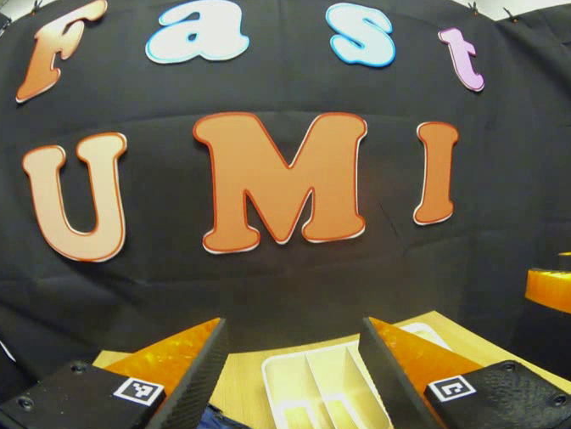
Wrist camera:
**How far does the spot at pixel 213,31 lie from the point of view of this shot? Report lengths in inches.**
16.2in from the camera.

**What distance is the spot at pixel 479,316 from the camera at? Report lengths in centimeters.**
About 69.6cm from the camera.

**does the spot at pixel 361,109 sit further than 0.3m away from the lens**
Yes

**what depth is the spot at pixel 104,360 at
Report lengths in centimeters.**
It's 47.3cm away.

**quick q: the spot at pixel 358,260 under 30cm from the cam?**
No

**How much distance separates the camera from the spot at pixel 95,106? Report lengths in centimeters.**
It's 39.6cm away.

